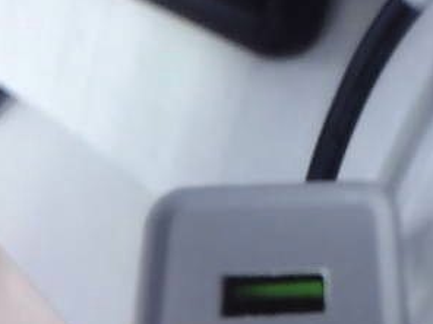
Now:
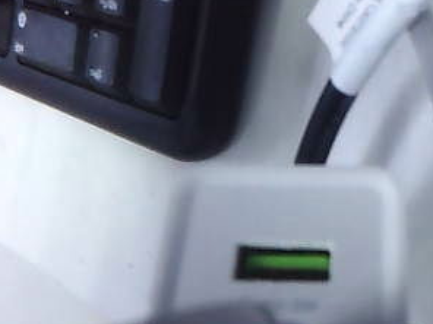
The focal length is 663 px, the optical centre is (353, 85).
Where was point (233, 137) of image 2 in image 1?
[317, 36]
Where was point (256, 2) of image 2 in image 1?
out of view
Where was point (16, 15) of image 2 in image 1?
out of view
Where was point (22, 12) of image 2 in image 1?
out of view
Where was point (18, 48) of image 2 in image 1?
out of view
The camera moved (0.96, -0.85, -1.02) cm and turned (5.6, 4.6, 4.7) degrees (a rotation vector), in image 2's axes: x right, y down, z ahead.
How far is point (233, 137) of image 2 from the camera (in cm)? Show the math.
Same point in image 1: (317, 36)
Lens distortion: small
Corrected for the turn = (317, 36) rotated by (-5.6, -4.6, -4.7) degrees = (262, 106)
Parallax in y = 106 - 137 = -31 px
Pixels from centre = 106 - 85 = 21 px
Depth = (focal length × move down - pixels from centre × move ahead) / parallax = (663 × (-0.85) - 21 × (-1.02)) / (-31) = (-563.55 - (-21.42)) / (-31) = -542.13 / (-31) = 17.5 cm
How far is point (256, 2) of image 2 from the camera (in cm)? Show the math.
Same point in image 1: out of view, so can't triangulate
Estimated depth ≈ 17.3 cm
